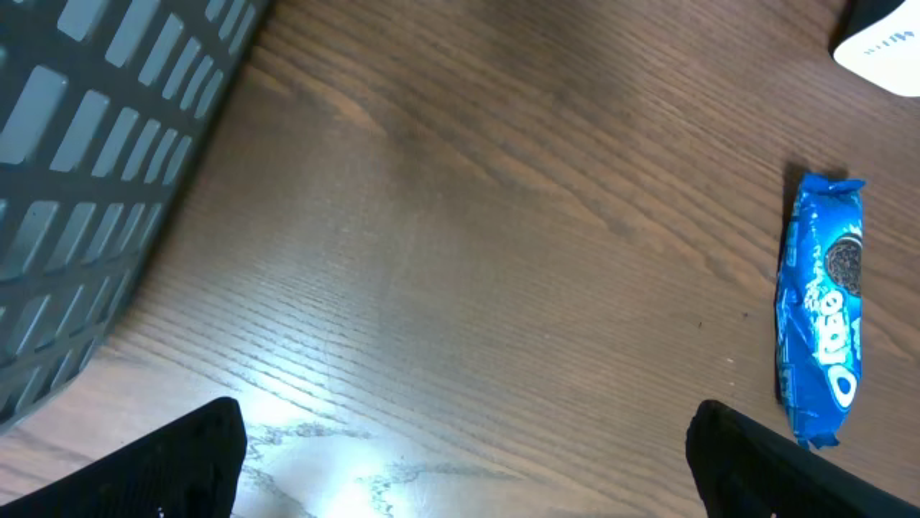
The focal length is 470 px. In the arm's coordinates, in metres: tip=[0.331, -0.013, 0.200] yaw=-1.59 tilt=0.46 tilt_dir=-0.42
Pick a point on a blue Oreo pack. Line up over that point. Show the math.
Blue Oreo pack: pixel (820, 300)
Going straight down, the gripper lands at: (398, 302)
Error right in the image ≈ 0.297 m
Error up in the image ≈ 0.002 m
Image right, in the arm's axes = (cos(yaw), sin(yaw)) = (cos(-1.59), sin(-1.59)) = (-0.019, -1.000)
Image up, in the arm's axes = (-sin(yaw), cos(yaw)) = (1.000, -0.019)
Move = error right · image right + error up · image up = 0.297 · (-0.019, -1.000) + 0.002 · (1.000, -0.019) = (-0.004, -0.297) m
Goal = tip + move = (0.331, -0.013) + (-0.004, -0.297) = (0.327, -0.310) m
Length of the move = √((-0.004)² + (-0.297)²) = 0.297 m
Lined up to begin with (within 0.02 m)? 0.297 ≥ 0.02, so no
